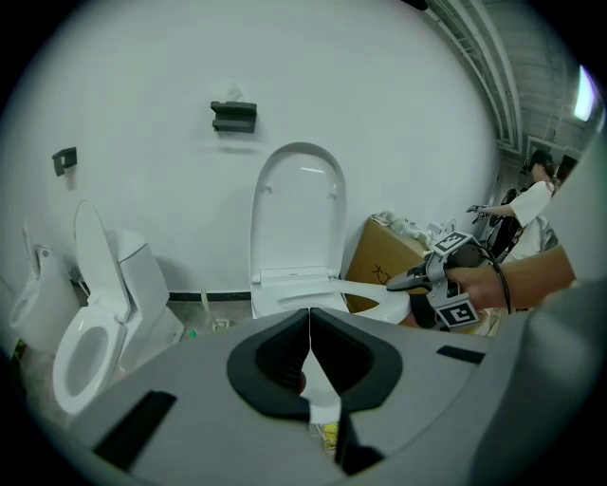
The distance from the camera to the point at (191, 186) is 21 inches.
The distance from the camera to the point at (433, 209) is 41 inches.
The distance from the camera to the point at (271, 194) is 19 inches.
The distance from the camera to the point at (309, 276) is 24 inches.
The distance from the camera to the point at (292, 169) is 19 inches.
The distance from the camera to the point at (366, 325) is 3 inches.
